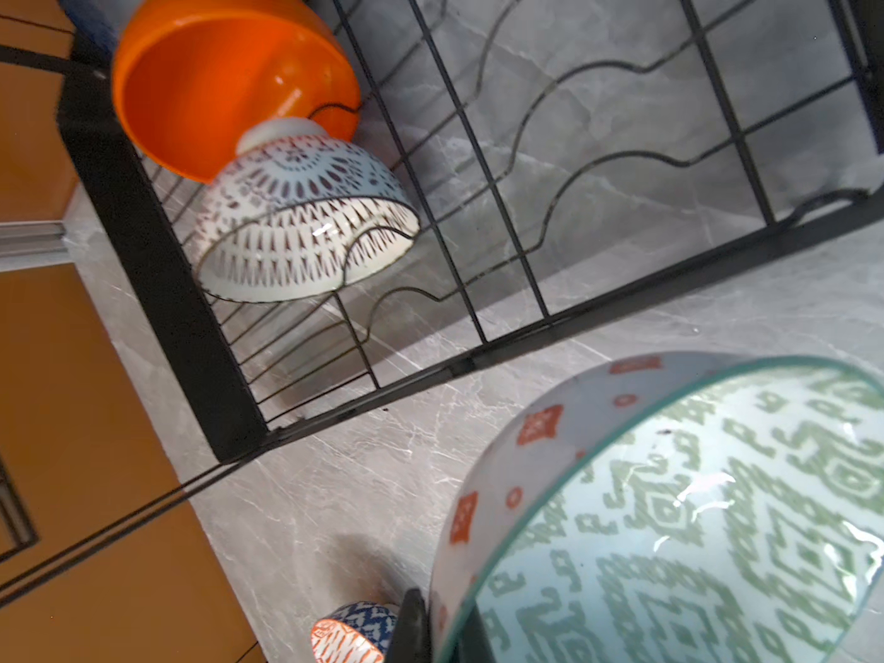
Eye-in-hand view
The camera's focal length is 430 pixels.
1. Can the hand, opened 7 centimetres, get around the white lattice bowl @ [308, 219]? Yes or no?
no
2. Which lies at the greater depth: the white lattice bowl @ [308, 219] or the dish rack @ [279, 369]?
the dish rack
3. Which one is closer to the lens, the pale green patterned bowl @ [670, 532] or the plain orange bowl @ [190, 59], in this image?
the pale green patterned bowl
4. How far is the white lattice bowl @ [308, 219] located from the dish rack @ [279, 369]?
0.165 metres
